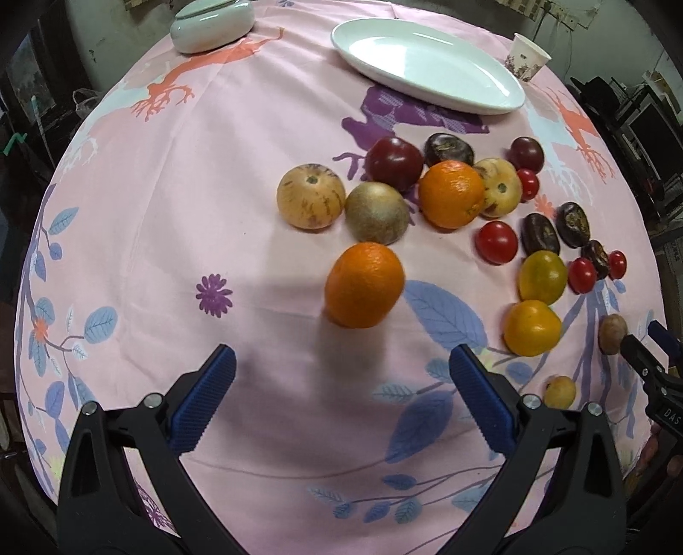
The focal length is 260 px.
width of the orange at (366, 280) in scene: 36 mm
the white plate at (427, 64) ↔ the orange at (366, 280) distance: 324 mm
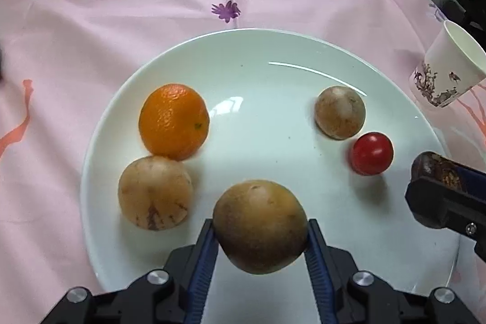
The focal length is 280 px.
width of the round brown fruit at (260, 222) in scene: 36 mm
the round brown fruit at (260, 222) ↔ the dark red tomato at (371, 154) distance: 114 mm
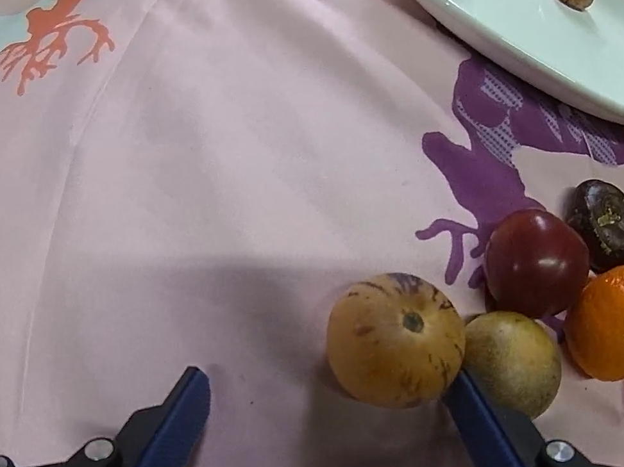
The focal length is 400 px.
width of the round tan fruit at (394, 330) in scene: 41 mm
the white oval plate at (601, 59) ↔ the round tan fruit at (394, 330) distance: 272 mm
